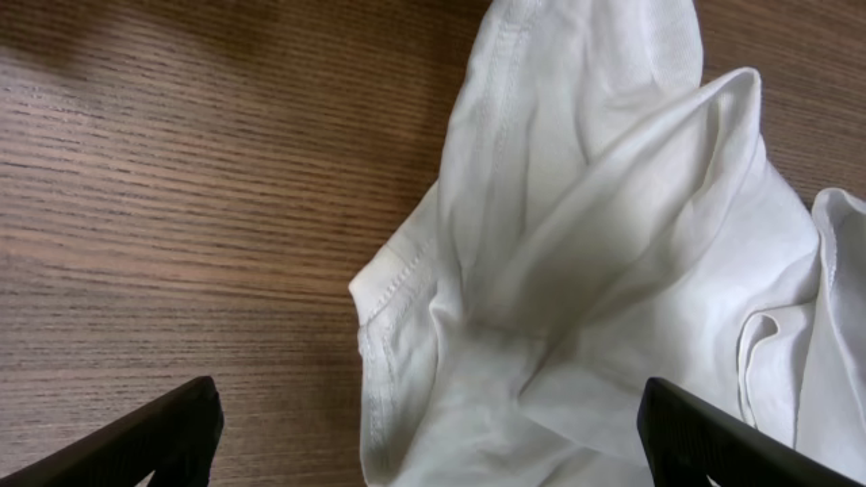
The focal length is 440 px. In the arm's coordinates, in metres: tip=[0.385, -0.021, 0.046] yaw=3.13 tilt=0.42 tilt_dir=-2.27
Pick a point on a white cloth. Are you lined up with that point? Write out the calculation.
White cloth: at (600, 261)
Where the gripper would land: (387, 326)
Gap right in the picture ~ 0.075 m
Gap up in the picture ~ 0.020 m
Picture right, in the arm's axes = (cos(yaw), sin(yaw)) = (cos(3.13), sin(3.13)) = (-1.000, 0.012)
Picture up, in the arm's axes = (-sin(yaw), cos(yaw)) = (-0.012, -1.000)
Move = gap right * picture right + gap up * picture up = 0.075 * (-1.000, 0.012) + 0.020 * (-0.012, -1.000) = (-0.075, -0.019) m
Target = tip + move = (0.385, -0.021) + (-0.075, -0.019) = (0.310, -0.040) m
Length of the move = sqrt((-0.075)**2 + (-0.019)**2) = 0.077 m
Lined up (within 0.02 m)? 0.077 >= 0.02, so no
